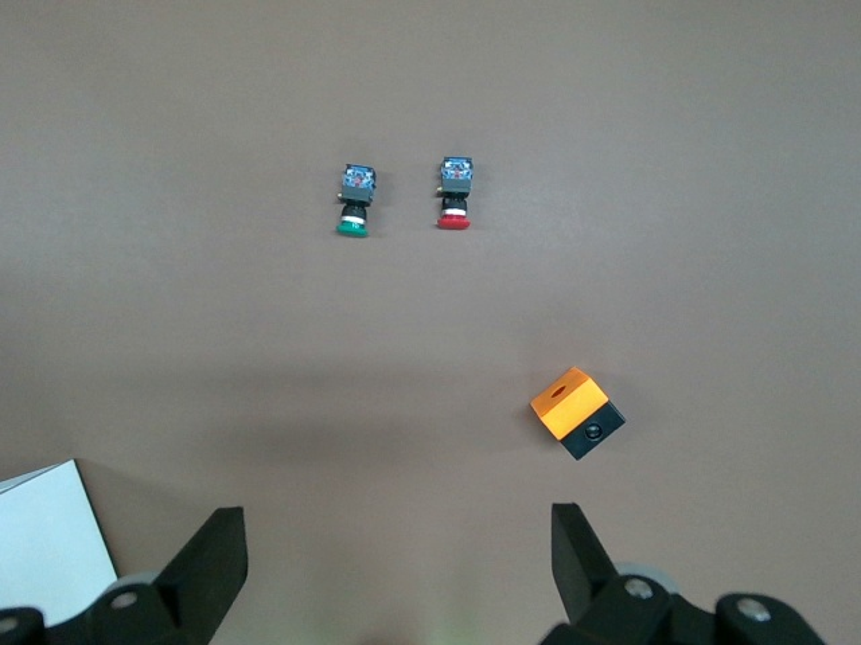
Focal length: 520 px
How far left/right must the TCP travel to sit in line with the block located at x=575, y=409, in millimetres? The side-to-side move that centers the gripper on the block located at x=575, y=409 is 169mm right.
What's the along-axis gap between the gripper tips and the block located at x=575, y=409, in millimetres? Along the tool axis, the block located at x=575, y=409 sits beyond the tool tip by 398mm.
